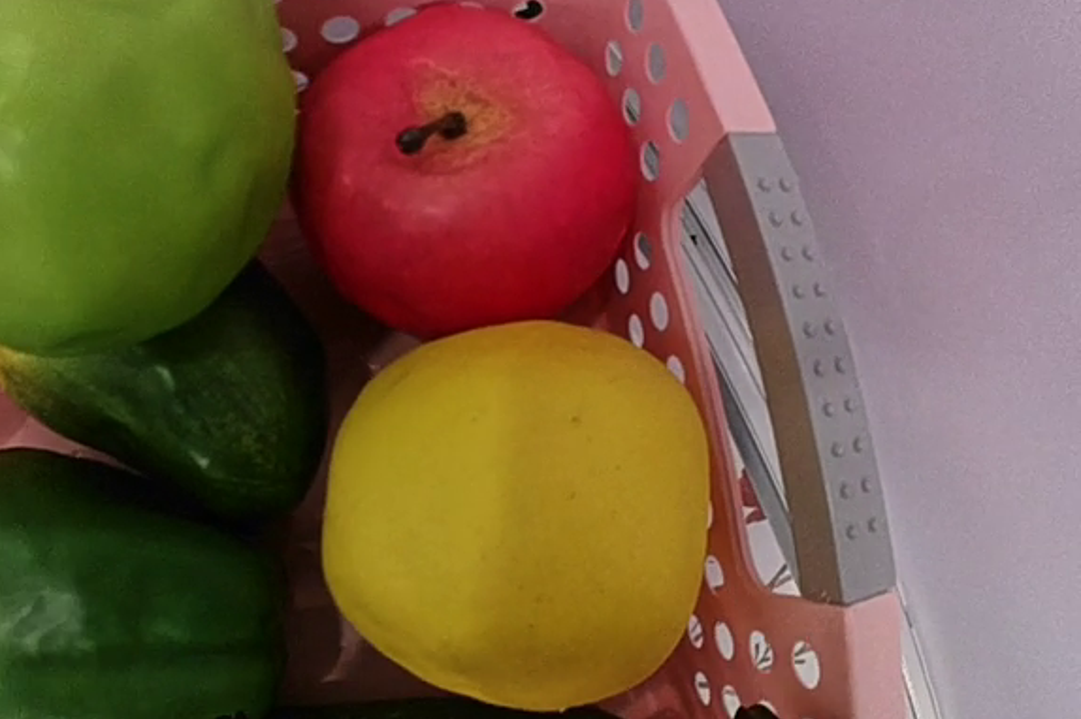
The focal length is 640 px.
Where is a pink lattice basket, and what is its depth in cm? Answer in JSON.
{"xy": [814, 655], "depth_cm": 9.4}
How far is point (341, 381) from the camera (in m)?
0.160
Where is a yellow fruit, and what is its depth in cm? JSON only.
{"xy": [518, 511], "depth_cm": 9.4}
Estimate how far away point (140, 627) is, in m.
0.102
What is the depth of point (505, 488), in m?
0.095
